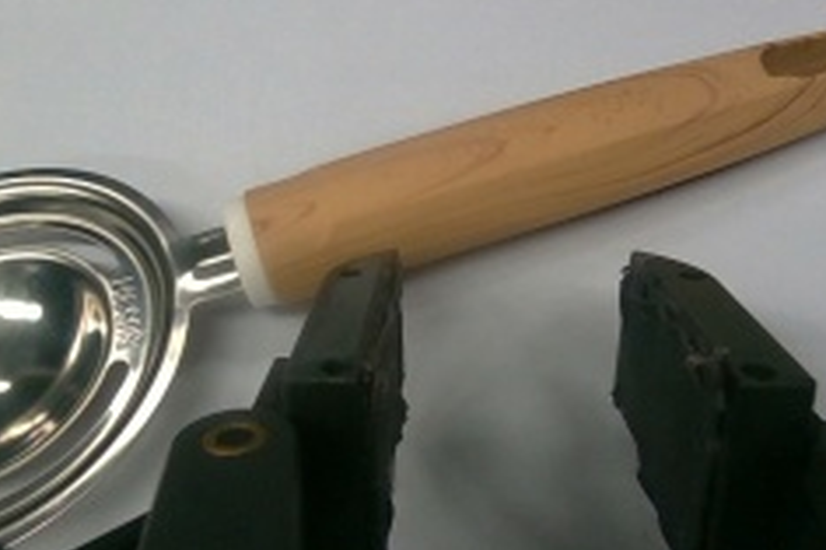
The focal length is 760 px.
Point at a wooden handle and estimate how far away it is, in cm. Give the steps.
Pixel: (572, 162)
Edge pixels: (526, 107), (561, 221)
Span in the image = √((561 - 526)² + (221 - 107)²) = 119 px
Real span ≈ 2.0 cm
Distance = focal length · real span / span in the image = 760 · 2.0 / 119 = 12.8 cm
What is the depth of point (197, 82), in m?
0.170
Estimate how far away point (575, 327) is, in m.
0.127
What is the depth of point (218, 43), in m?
0.176
